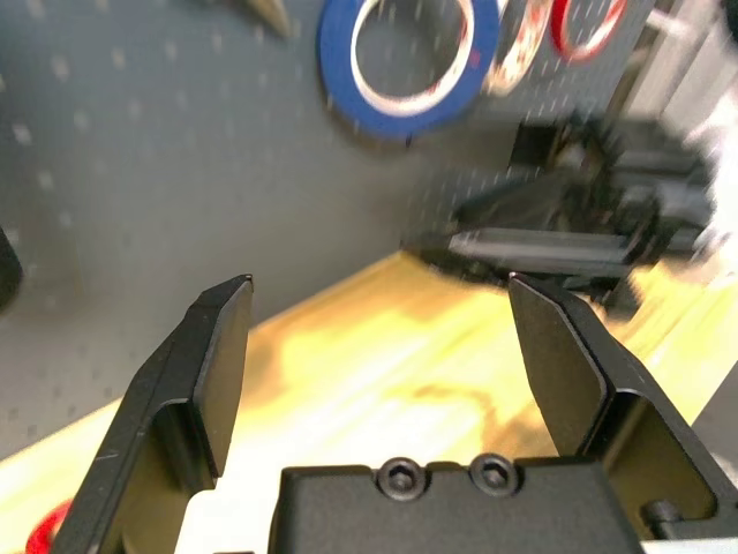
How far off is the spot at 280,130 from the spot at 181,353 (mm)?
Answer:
215 mm.
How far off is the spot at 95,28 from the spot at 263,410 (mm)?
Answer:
260 mm.
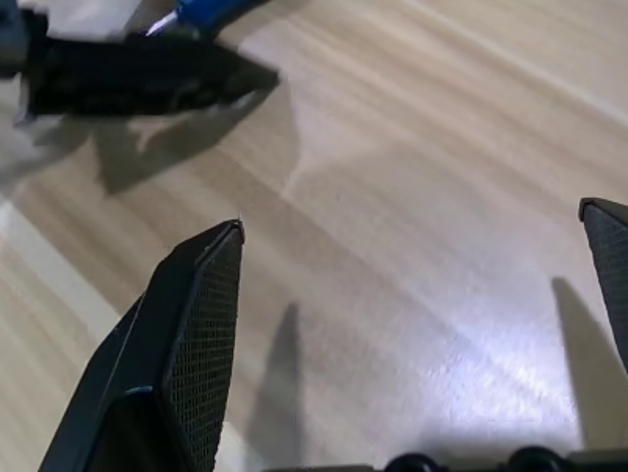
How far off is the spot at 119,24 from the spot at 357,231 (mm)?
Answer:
136 mm.
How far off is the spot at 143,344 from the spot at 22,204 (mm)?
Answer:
171 mm.
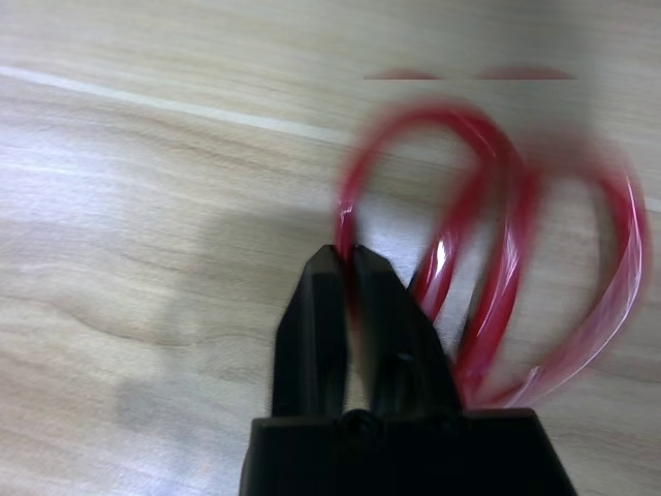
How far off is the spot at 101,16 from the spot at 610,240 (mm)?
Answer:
187 mm.
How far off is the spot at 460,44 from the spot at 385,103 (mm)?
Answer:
31 mm.
